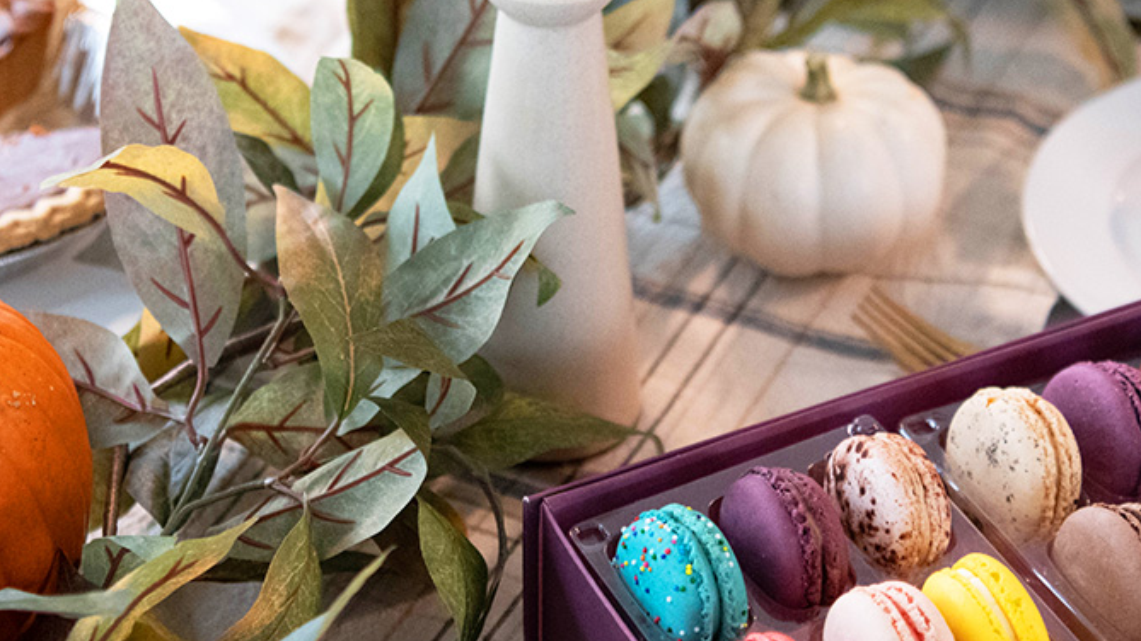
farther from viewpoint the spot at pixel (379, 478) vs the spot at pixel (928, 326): spot at pixel (928, 326)
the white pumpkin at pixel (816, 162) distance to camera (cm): 68.8
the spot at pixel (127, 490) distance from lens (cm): 59.2
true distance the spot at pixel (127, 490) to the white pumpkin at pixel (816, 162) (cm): 27.4
